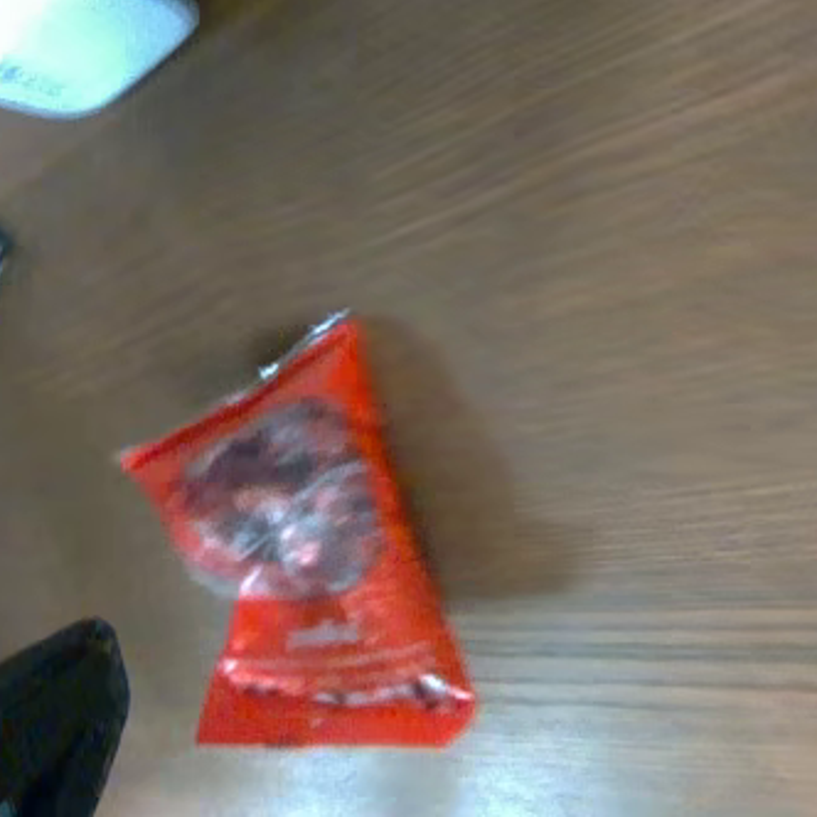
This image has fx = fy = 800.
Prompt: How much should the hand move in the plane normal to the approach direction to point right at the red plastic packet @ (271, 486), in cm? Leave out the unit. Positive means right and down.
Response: (-8.6, 8.6)

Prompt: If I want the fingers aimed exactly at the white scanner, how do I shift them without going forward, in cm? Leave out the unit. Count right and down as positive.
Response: (-16.2, -6.9)

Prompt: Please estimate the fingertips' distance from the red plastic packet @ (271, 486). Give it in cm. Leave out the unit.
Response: 21.1

